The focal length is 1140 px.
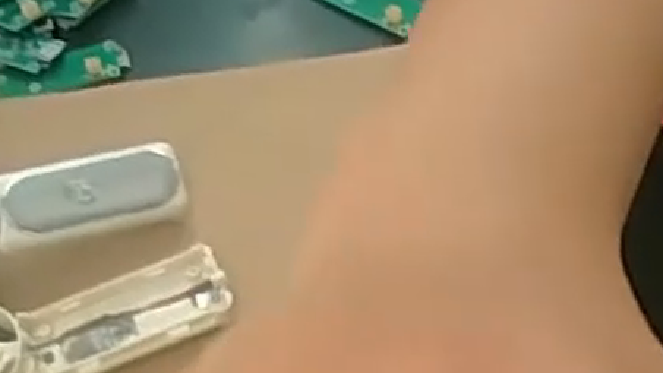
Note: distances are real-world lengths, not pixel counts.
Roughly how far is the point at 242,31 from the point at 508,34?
7.38 inches

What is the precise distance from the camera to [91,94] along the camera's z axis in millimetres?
391

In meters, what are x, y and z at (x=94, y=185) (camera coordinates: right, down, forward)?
(-0.071, 0.000, 0.340)

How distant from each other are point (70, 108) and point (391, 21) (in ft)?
0.381

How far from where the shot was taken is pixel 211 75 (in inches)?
15.47

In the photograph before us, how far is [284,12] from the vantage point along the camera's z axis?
1.364 ft

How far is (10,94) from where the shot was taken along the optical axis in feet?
1.316

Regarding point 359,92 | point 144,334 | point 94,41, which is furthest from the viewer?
point 94,41

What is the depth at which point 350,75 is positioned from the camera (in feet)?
1.253

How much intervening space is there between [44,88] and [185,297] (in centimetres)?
12.2

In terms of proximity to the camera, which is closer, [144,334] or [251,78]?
[144,334]

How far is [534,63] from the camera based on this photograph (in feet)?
0.775

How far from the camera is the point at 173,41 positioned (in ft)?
1.359

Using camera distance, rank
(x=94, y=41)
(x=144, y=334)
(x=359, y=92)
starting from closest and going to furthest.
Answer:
(x=144, y=334), (x=359, y=92), (x=94, y=41)

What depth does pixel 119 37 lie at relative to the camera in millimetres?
418

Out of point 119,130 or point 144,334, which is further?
point 119,130

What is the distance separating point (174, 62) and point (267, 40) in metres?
0.034

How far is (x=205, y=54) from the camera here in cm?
40.6

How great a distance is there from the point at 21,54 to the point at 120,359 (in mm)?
147

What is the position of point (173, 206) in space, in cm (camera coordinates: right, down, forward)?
(-4.7, 0.6, 34.1)

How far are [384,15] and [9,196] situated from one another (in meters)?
0.148

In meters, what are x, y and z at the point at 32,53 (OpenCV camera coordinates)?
(-0.107, -0.048, 0.405)
